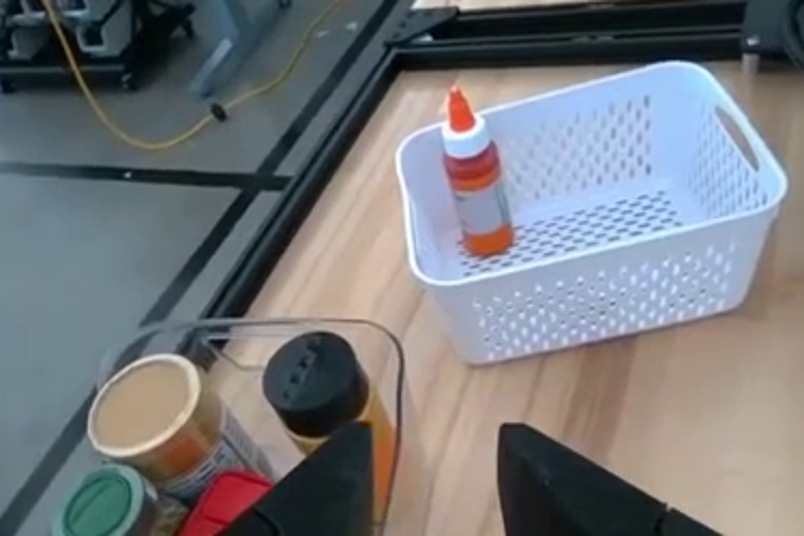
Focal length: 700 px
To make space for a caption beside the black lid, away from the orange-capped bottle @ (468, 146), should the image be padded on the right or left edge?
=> left
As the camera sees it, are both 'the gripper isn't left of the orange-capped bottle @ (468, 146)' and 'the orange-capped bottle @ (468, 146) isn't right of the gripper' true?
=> no
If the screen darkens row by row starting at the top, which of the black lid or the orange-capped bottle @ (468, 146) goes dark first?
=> the orange-capped bottle
